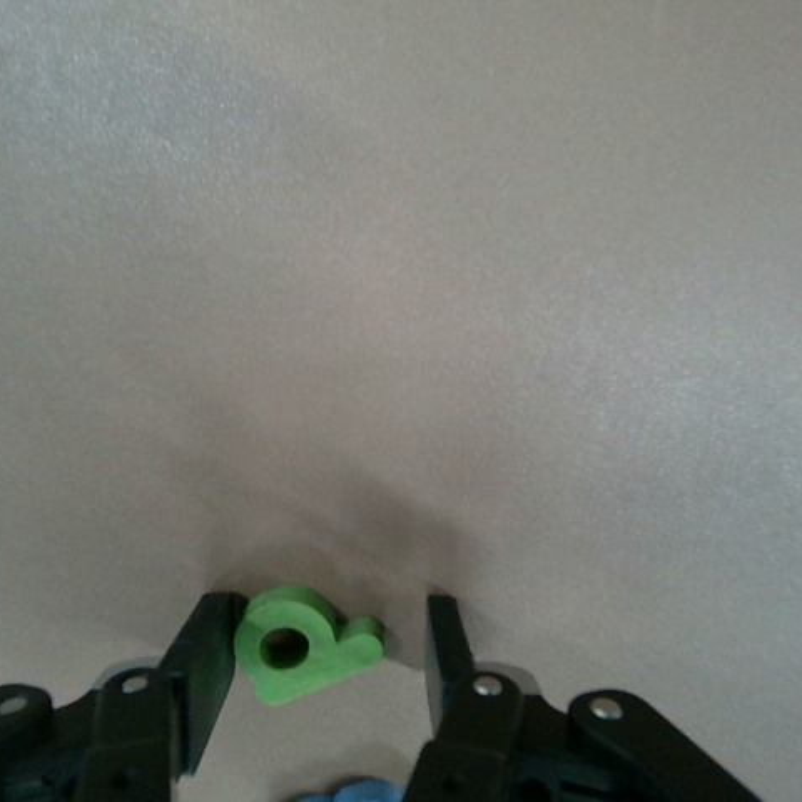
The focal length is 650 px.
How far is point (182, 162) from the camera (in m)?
0.137
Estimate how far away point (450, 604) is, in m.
0.152
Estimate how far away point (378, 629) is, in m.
0.154
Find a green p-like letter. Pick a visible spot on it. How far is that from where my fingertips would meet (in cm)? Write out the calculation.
Where the fingertips would meet: pixel (327, 653), depth ≈ 16.4 cm
Green p-like letter: pixel (298, 650), depth ≈ 15.6 cm
Ahead = object depth − fingertip depth = 15.6 − 16.4 = -0.8 cm
Right of the fingertips ≈ -0.7 cm
Down from the fingertips ≈ -0.4 cm
Straight-line distance = √(ahead² + right² + down²) = √((-0.8)² + (-0.7)² + (-0.4)²) = 1.1 cm
